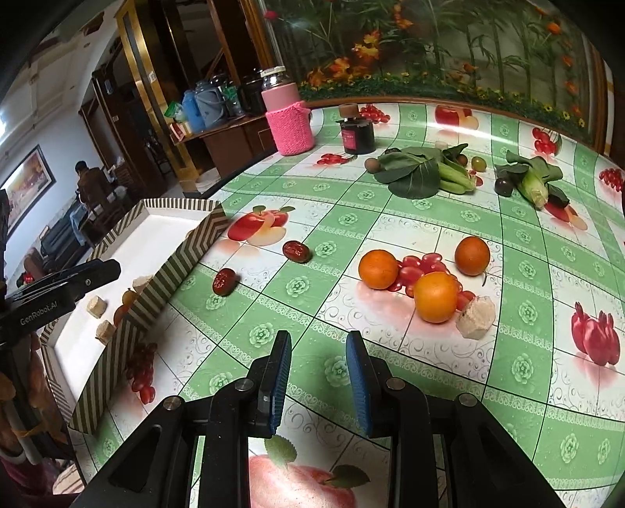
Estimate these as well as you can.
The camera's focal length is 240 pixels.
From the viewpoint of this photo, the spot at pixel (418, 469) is 4.1 centimeters away.
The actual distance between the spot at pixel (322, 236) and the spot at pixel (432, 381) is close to 17.2 centimeters.
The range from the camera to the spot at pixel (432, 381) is 13.0 centimeters.
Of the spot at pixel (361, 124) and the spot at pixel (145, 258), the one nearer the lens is the spot at pixel (145, 258).
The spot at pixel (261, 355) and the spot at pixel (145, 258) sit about 25.6 centimeters from each other.
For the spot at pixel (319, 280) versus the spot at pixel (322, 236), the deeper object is the spot at pixel (322, 236).
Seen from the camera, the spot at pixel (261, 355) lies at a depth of 17.0 centimeters.
